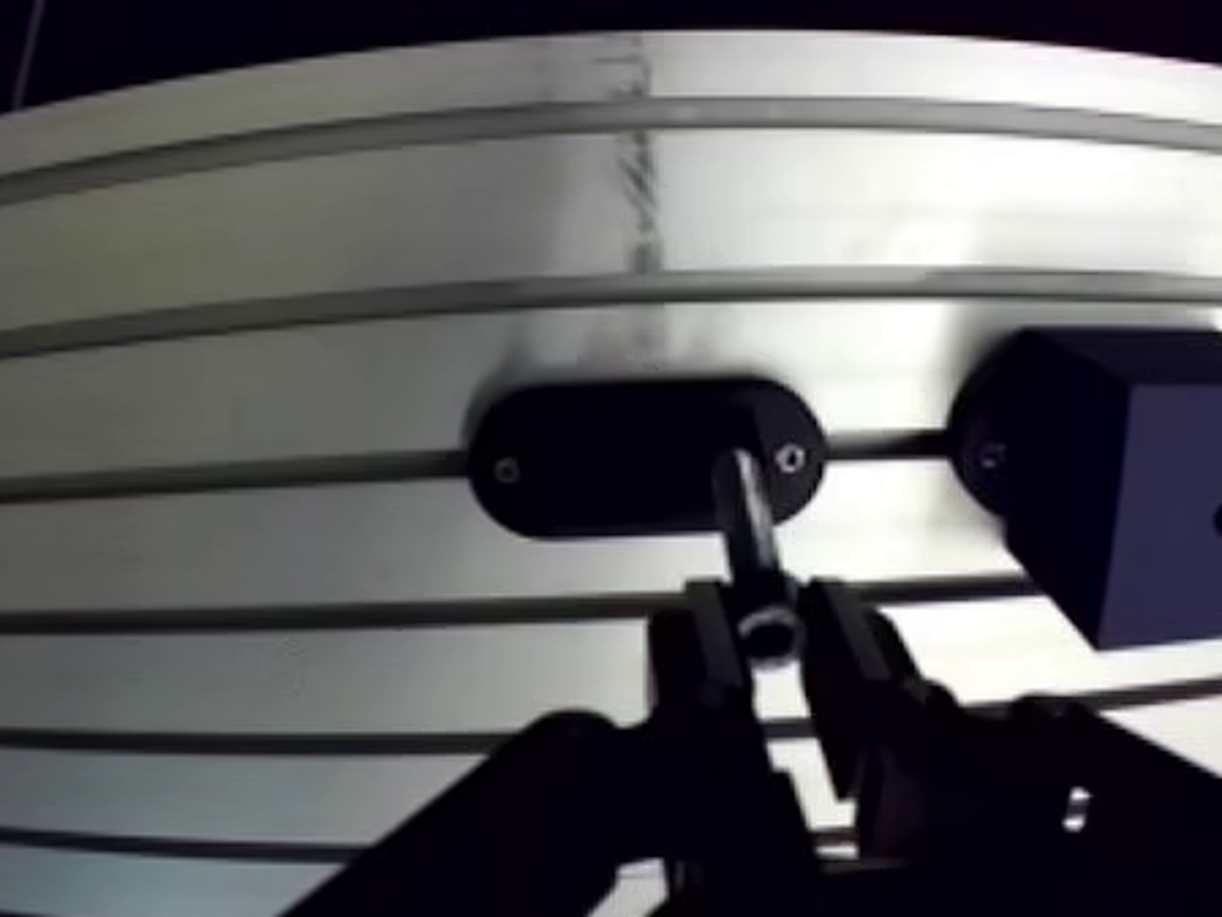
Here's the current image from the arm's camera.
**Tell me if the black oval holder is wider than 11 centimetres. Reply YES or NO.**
NO

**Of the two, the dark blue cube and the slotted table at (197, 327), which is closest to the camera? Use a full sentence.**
In this photo, of the dark blue cube and the slotted table, the one closer to the camera is the dark blue cube.

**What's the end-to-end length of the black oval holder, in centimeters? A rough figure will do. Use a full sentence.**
The actual length of the black oval holder is close to 11 centimetres.

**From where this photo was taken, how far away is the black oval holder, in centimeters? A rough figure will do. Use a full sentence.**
From the look of it, the black oval holder is 29 centimetres from the camera.

